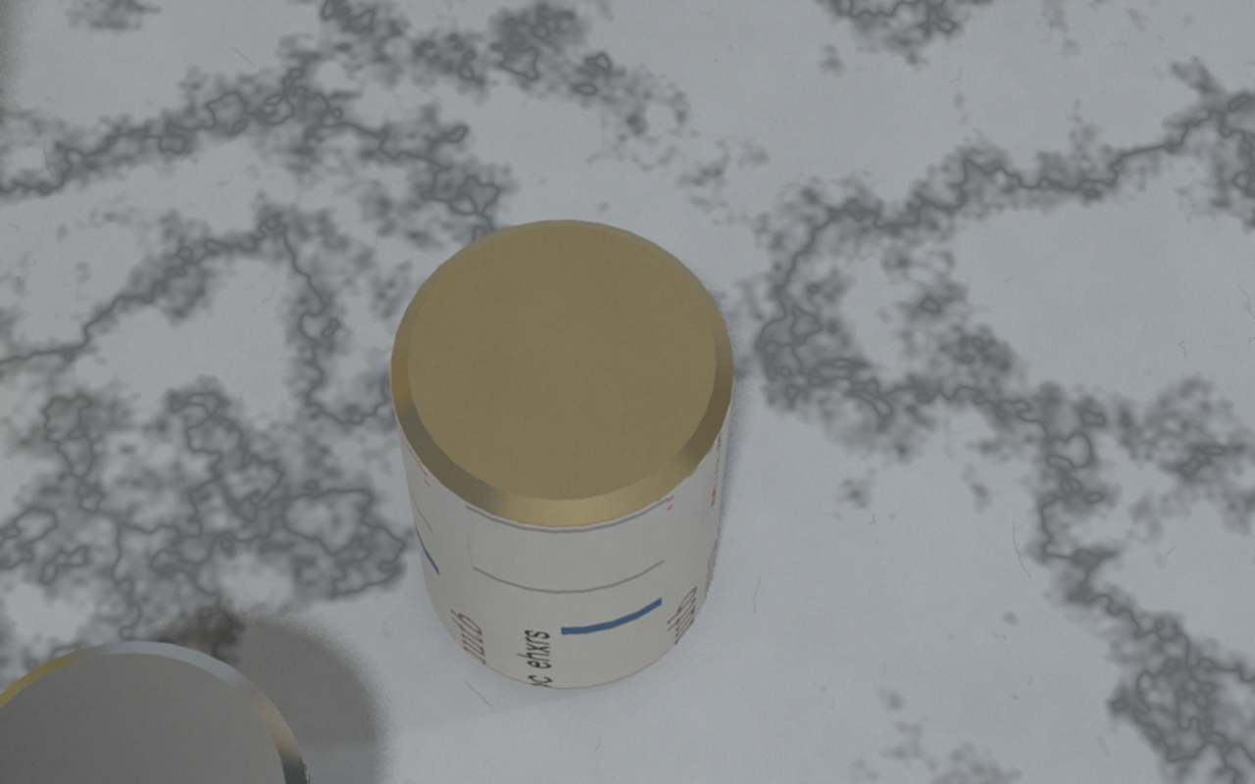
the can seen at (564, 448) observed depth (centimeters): 50.3
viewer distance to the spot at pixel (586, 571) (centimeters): 52.4
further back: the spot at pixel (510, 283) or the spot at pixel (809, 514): spot at pixel (809, 514)
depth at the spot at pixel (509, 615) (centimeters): 55.3
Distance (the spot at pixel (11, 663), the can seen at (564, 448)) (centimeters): 17.8
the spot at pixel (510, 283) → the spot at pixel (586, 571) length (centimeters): 6.5
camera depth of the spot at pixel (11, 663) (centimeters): 59.7
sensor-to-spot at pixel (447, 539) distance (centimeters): 53.3
